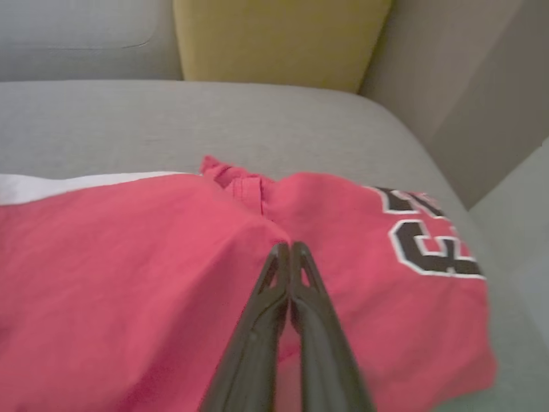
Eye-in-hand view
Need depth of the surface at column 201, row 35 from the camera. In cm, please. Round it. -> 40
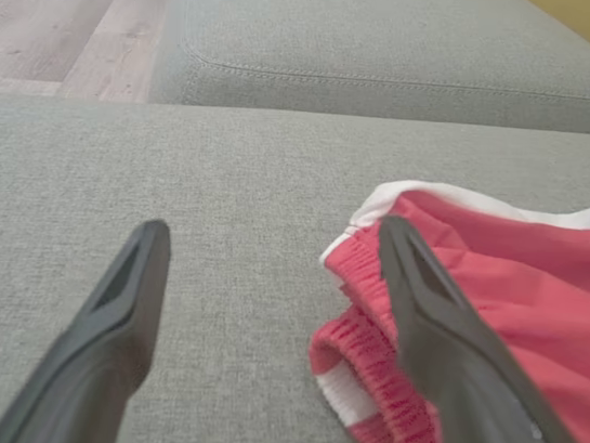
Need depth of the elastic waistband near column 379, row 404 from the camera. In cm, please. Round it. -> 16
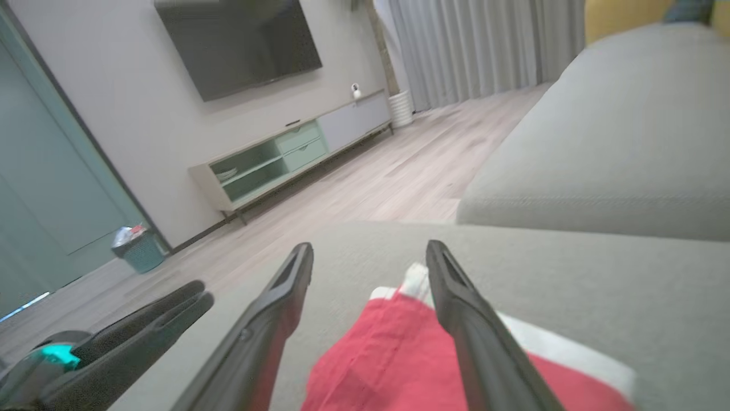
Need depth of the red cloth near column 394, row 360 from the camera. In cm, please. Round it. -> 16
